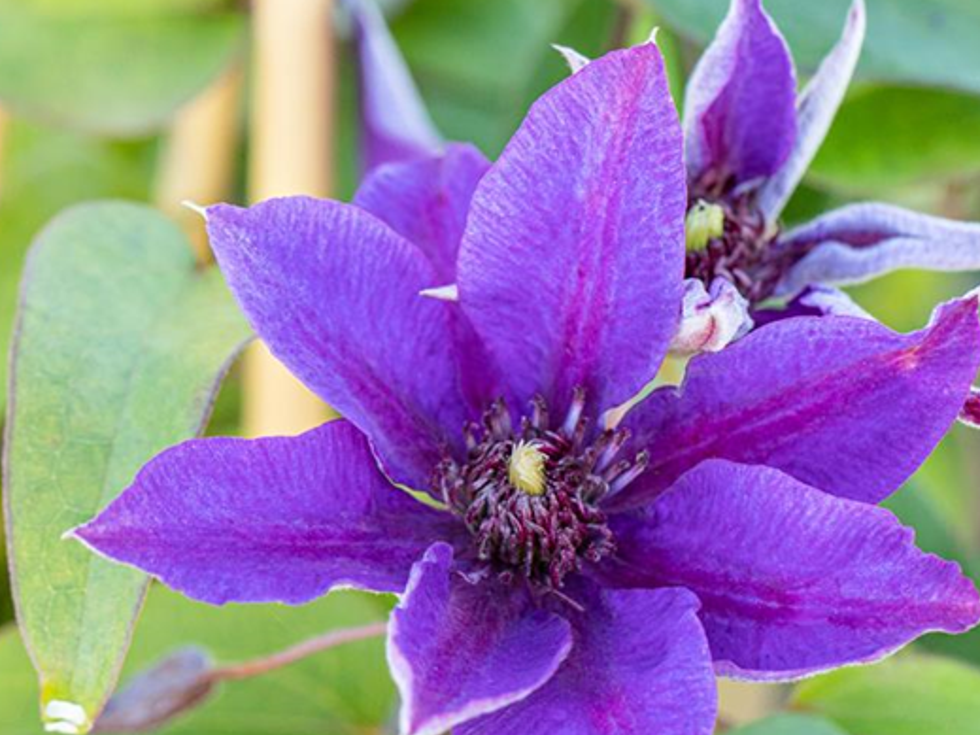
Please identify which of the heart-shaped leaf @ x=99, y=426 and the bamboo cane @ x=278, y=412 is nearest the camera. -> The heart-shaped leaf, it seems.
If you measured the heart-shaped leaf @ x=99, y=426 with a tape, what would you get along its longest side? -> 5.8 cm.
